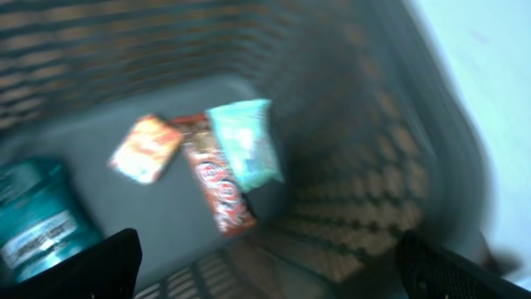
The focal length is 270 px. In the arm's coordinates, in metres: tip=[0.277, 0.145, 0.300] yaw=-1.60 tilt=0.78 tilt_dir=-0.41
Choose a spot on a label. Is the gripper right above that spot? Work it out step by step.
Label: pixel (43, 236)
Where the gripper would land: (190, 226)
Error right in the picture ≈ -0.148 m
Error up in the picture ≈ -0.010 m
Picture right, in the arm's axes = (cos(yaw), sin(yaw)) = (cos(-1.60), sin(-1.60)) = (-0.029, -1.000)
Picture up, in the arm's axes = (-sin(yaw), cos(yaw)) = (1.000, -0.029)
Move = error right · picture right + error up · picture up = -0.148 · (-0.029, -1.000) + (-0.010) · (1.000, -0.029) = (-0.006, 0.148) m
Goal = tip + move = (0.277, 0.145) + (-0.006, 0.148) = (0.271, 0.293) m
Length of the move = √((-0.006)² + 0.148²) = 0.148 m
Lined up (within 0.02 m)? 0.148 ≥ 0.02, so no
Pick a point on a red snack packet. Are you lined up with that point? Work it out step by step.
Red snack packet: pixel (235, 219)
Where the gripper would land: (190, 226)
Error right in the picture ≈ 0.055 m
Error up in the picture ≈ 0.010 m
Picture right, in the arm's axes = (cos(yaw), sin(yaw)) = (cos(-1.60), sin(-1.60)) = (-0.029, -1.000)
Picture up, in the arm's axes = (-sin(yaw), cos(yaw)) = (1.000, -0.029)
Move = error right · picture right + error up · picture up = 0.055 · (-0.029, -1.000) + 0.010 · (1.000, -0.029) = (0.008, -0.055) m
Goal = tip + move = (0.277, 0.145) + (0.008, -0.055) = (0.285, 0.090) m
Length of the move = √(0.008² + (-0.055)²) = 0.056 m
Lined up (within 0.02 m)? 0.056 ≥ 0.02, so no
